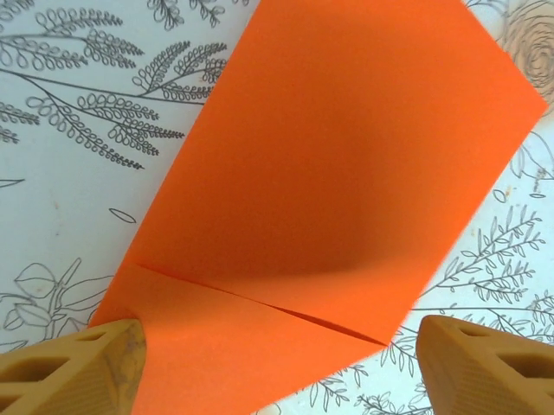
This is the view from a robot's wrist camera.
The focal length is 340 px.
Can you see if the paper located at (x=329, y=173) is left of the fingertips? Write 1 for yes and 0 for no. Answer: 0
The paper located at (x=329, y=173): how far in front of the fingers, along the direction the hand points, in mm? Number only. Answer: 27
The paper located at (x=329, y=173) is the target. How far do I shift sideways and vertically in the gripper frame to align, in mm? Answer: 14 right / 37 up
